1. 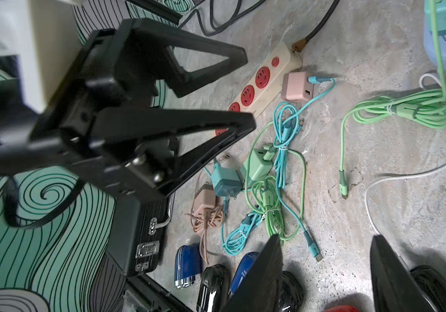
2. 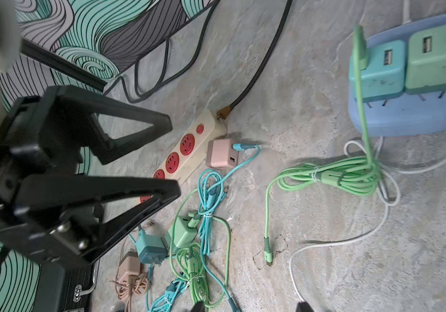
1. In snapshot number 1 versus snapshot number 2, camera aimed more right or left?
left
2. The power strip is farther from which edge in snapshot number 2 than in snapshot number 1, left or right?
right
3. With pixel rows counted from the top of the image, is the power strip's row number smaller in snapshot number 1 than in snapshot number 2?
yes
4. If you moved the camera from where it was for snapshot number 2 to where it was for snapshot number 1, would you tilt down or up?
down
